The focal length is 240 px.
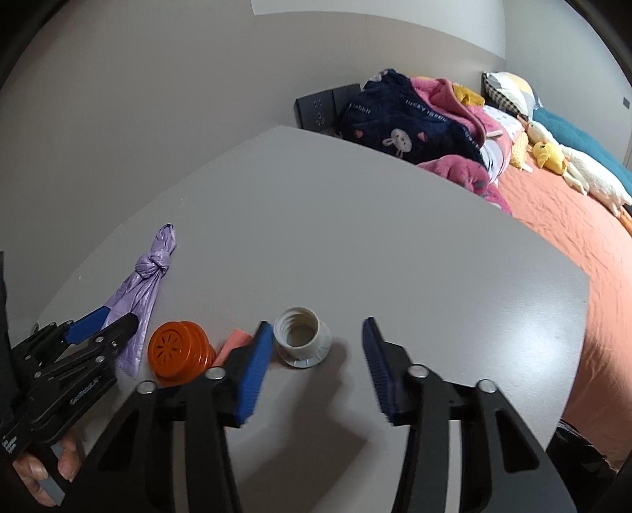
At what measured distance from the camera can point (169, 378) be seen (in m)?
0.108

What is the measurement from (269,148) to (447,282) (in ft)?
0.964

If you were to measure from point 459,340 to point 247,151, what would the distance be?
353 mm

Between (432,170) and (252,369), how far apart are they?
1.076 feet

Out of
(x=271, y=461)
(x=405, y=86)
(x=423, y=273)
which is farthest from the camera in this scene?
(x=405, y=86)

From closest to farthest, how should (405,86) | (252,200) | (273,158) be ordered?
(252,200) → (273,158) → (405,86)

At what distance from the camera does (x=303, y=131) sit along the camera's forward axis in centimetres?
34.1

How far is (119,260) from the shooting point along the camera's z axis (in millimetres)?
224

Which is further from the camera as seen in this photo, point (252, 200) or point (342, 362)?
point (252, 200)

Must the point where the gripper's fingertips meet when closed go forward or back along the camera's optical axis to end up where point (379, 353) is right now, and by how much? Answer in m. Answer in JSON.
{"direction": "back", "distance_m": 0.039}

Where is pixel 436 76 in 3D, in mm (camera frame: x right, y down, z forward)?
(424, -672, 587)

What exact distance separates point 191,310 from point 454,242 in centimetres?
21.3

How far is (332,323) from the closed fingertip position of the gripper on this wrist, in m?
0.020

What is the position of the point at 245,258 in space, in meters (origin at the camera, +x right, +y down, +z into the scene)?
(-0.059, -0.005, 0.192)

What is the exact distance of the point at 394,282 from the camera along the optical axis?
15.8 cm

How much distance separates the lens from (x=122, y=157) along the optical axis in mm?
227

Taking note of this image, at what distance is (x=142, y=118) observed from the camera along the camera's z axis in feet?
0.710

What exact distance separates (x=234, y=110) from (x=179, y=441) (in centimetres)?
41.2

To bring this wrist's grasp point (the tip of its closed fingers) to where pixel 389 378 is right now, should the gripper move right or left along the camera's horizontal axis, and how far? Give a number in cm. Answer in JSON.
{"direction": "right", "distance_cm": 2.4}

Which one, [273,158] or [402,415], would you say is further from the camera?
[273,158]

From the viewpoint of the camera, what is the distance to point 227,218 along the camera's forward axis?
229 mm

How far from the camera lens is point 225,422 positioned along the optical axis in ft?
0.206

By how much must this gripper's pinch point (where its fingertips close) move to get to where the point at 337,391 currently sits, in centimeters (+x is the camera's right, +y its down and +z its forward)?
(1.0, 3.4, -0.7)

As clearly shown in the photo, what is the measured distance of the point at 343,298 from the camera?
0.157m

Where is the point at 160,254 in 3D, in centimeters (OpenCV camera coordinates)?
(-14.8, -1.0, 19.6)

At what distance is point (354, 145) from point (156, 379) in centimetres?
32.7
